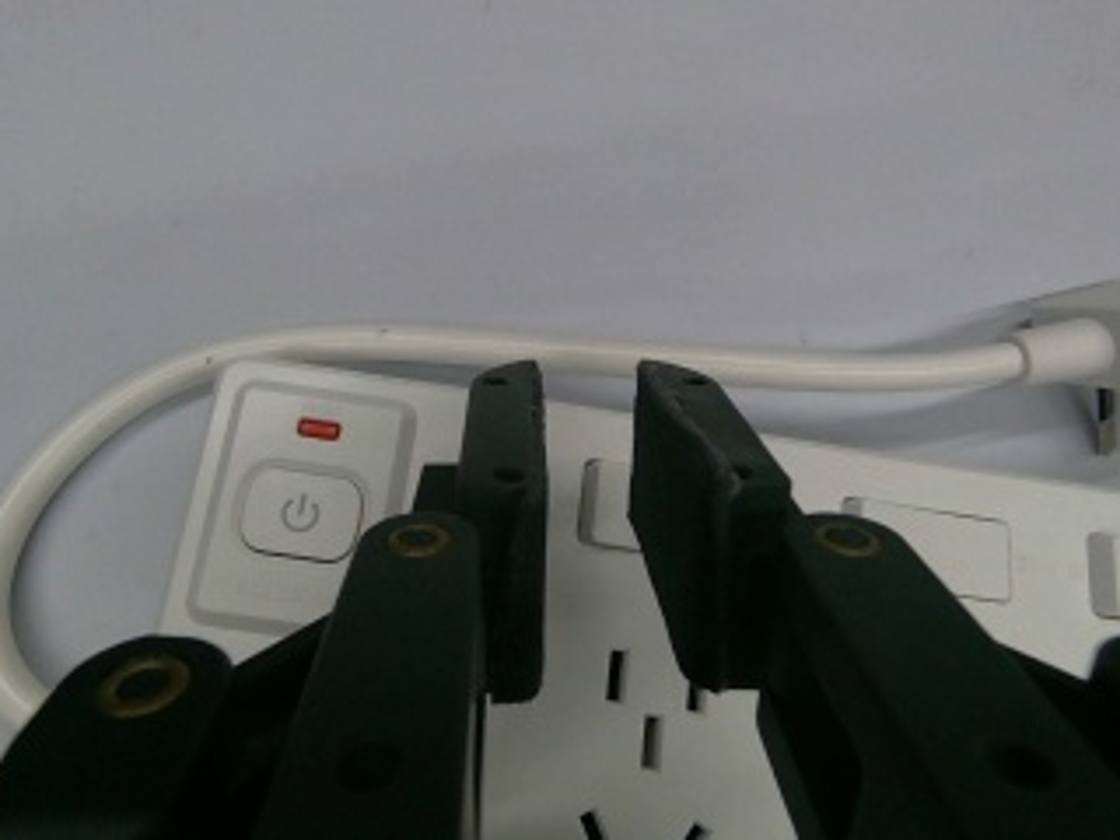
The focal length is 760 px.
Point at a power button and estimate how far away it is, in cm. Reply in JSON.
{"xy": [302, 505], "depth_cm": 11.7}
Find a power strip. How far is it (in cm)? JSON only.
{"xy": [1072, 565], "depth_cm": 12.8}
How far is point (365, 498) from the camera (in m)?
0.119
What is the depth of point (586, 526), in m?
0.123
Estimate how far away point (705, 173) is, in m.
0.170
